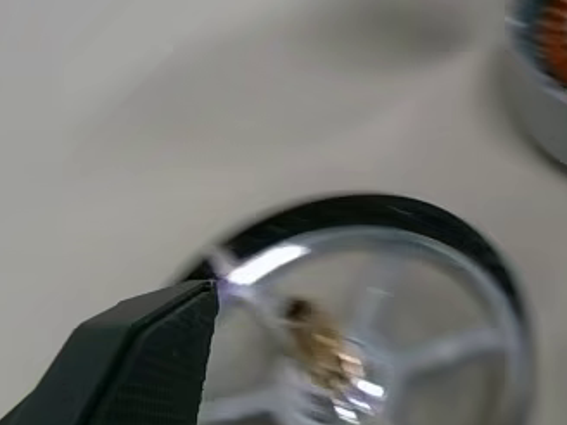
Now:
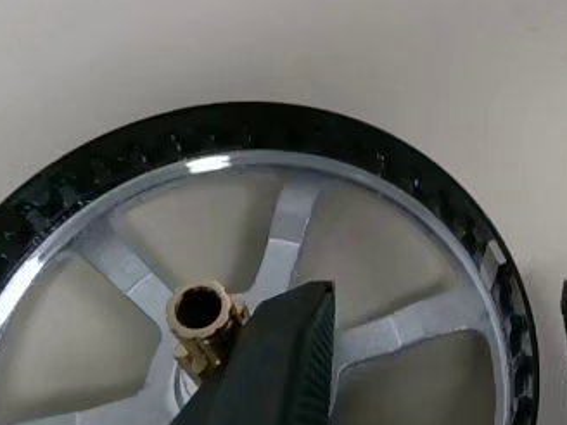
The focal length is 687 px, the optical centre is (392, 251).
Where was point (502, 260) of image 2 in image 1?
moved
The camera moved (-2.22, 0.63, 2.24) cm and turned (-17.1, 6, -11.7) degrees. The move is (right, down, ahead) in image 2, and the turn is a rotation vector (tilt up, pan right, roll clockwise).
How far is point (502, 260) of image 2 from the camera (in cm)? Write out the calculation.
Match in image 1: it moved, so can't triangulate
Depth by eye ≈ 10.7 cm
